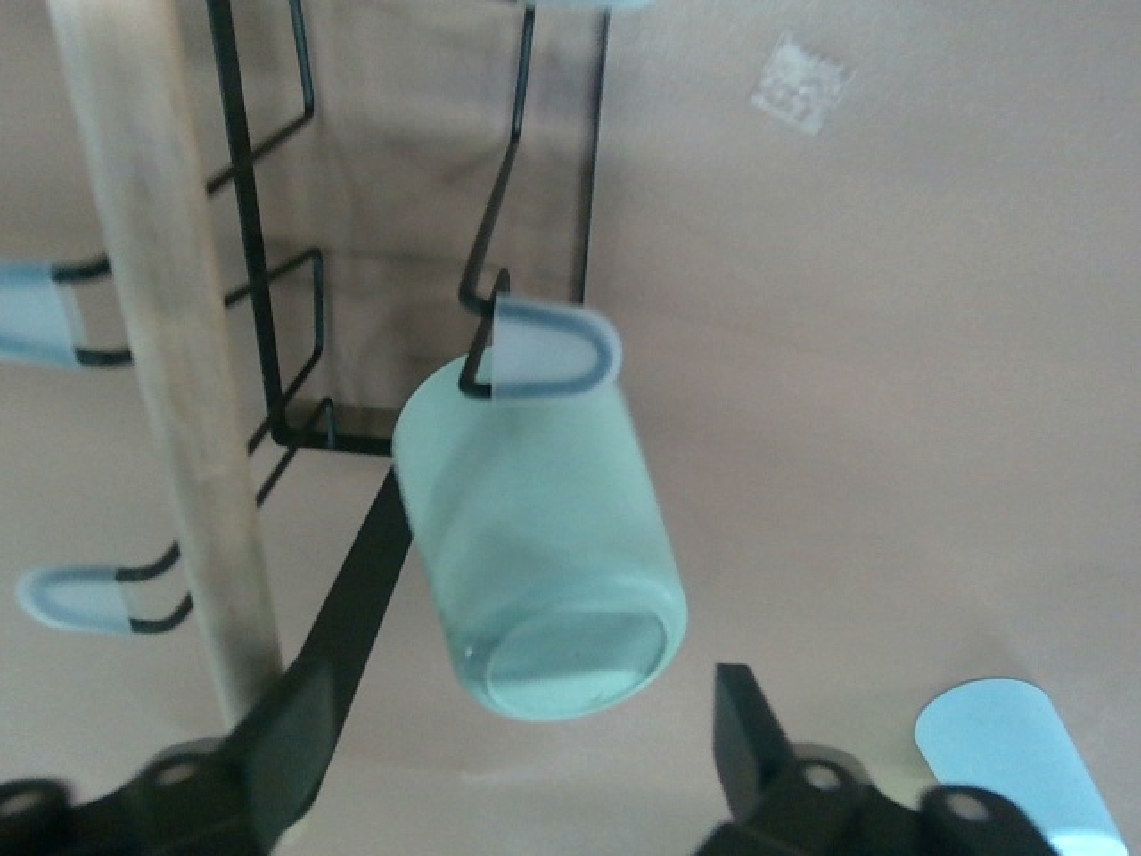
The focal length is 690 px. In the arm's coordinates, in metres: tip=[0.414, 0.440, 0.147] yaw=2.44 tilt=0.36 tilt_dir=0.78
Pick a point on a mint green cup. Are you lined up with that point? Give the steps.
Mint green cup: pixel (541, 539)
Spot straight below the gripper: (532, 654)
Gap right in the image ≈ 0.002 m
Gap up in the image ≈ 0.025 m
Image right, in the arm's axes = (cos(yaw), sin(yaw)) = (cos(2.44), sin(2.44)) = (-0.764, 0.645)
Image up, in the arm's axes = (-sin(yaw), cos(yaw)) = (-0.645, -0.764)
Move = gap right × image right + gap up × image up = 0.002 × (-0.764, 0.645) + 0.025 × (-0.645, -0.764) = (-0.018, -0.018) m
New position = tip + move = (0.414, 0.440) + (-0.018, -0.018) = (0.396, 0.422) m
Distance to move = √((-0.018)² + (-0.018)²) = 0.025 m
Lined up (within 0.02 m)? 0.025 ≥ 0.02, so no
